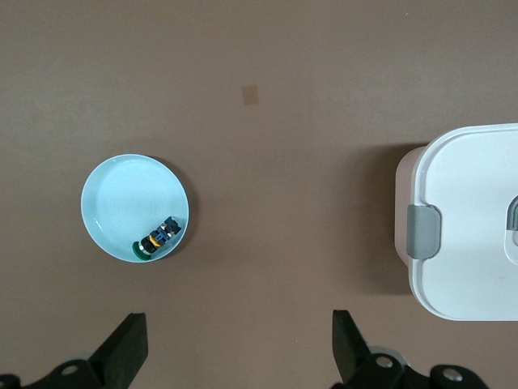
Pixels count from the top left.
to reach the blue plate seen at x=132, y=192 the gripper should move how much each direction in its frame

Left 21.2 centimeters; up 3.9 centimeters; forward 37.8 centimeters.

